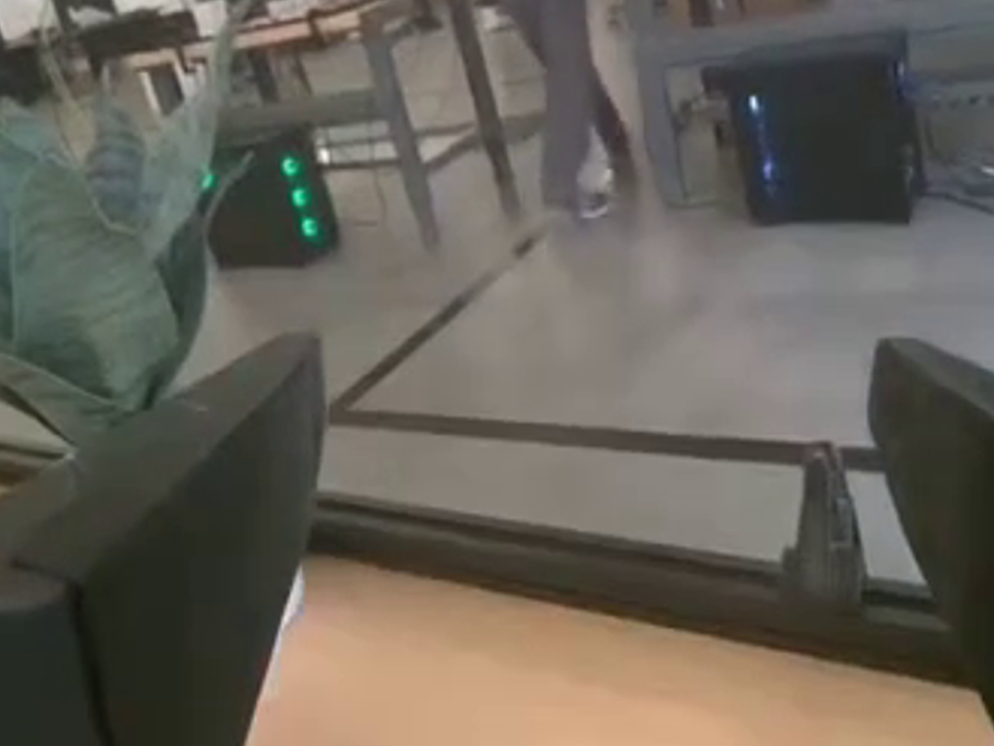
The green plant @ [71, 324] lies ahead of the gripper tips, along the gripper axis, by 18.4 centimeters.
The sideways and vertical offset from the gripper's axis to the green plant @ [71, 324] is 15.6 centimeters left and 8.2 centimeters down.
